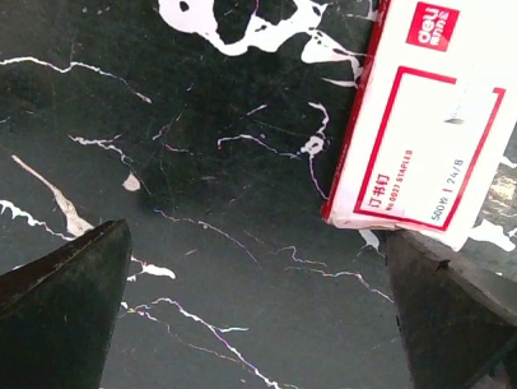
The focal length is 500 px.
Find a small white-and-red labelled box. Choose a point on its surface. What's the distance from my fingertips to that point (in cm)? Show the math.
Where the fingertips would meet: pixel (255, 233), depth ≈ 14.9 cm
Small white-and-red labelled box: pixel (459, 44), depth ≈ 11.6 cm
Ahead = object depth - fingertip depth = 11.6 - 14.9 = -3.3 cm
Right of the fingertips ≈ 4.8 cm
Down from the fingertips ≈ -4.9 cm
Distance = √(ahead² + right² + down²) = √((-3.3)² + 4.8² + (-4.9)²) = 7.6 cm
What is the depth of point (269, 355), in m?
0.18
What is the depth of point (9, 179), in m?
0.16
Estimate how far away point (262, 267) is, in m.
0.16
